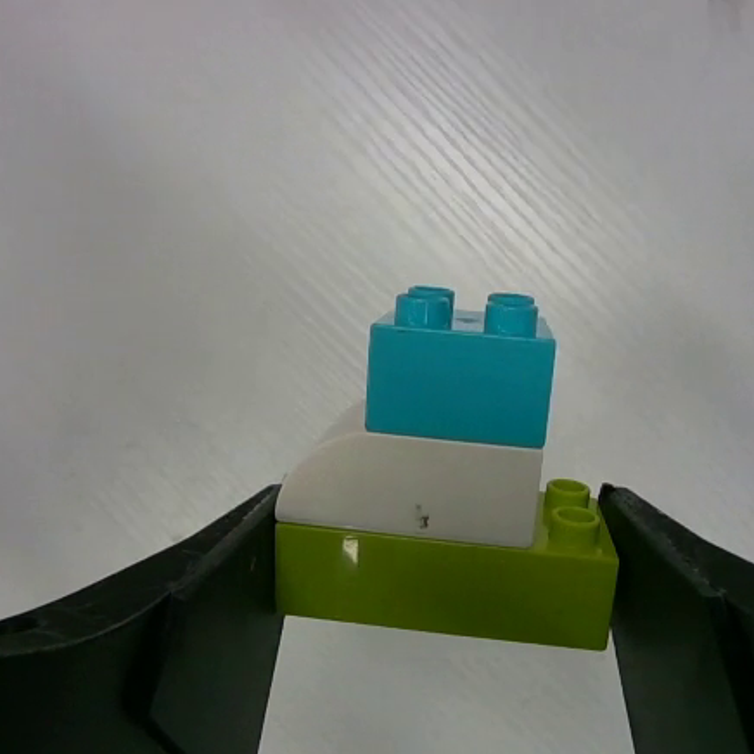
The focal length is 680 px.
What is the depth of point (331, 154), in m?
0.23
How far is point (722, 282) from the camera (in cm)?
21.7
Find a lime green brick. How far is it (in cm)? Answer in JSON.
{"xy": [547, 594], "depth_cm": 11.9}
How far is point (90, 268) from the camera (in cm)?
23.2
